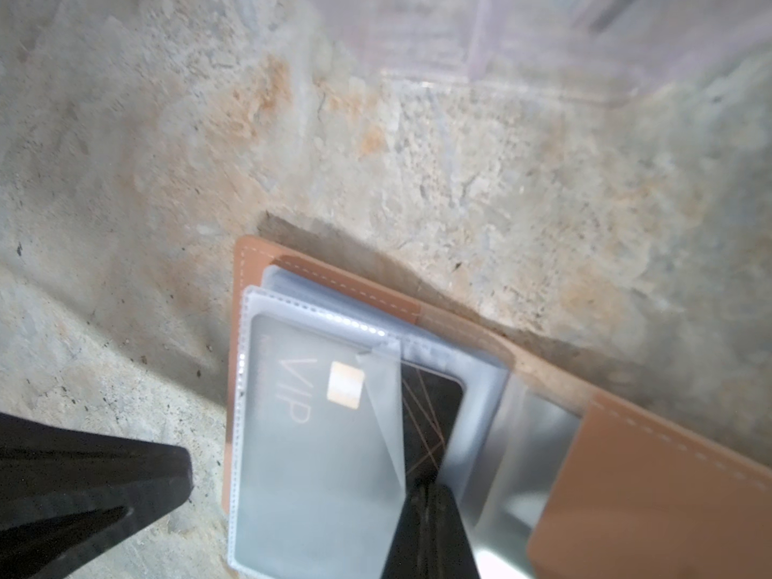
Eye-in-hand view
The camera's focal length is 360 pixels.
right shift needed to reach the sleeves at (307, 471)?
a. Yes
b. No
b
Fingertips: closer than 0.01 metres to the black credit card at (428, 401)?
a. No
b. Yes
a
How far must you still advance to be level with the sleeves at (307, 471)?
21 millimetres.
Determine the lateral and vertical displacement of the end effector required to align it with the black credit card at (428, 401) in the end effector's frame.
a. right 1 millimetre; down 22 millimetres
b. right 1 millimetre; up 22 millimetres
b
